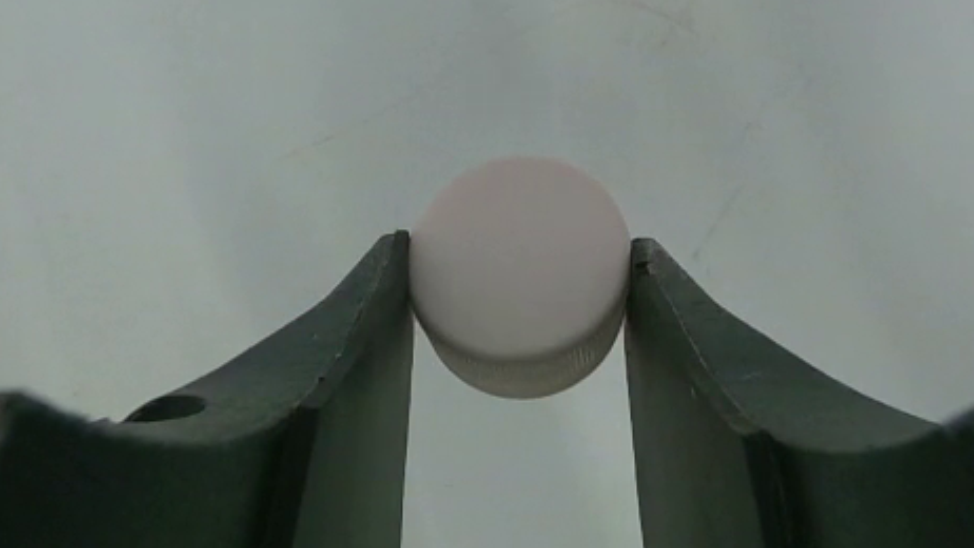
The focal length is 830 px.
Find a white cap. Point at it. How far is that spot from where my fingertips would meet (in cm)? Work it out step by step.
Where the fingertips would meet: at (523, 259), depth ≈ 14.9 cm
White cap: at (517, 253), depth ≈ 14.6 cm
Forward = object depth - fingertip depth = 14.6 - 14.9 = -0.3 cm
Right of the fingertips ≈ -0.1 cm
Down from the fingertips ≈ -0.1 cm
Total distance = √(forward² + right² + down²) = √((-0.3)² + (-0.1)² + (-0.1)²) = 0.3 cm
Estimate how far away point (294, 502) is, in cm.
6.3
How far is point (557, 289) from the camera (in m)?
0.14
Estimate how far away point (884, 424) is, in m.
0.07
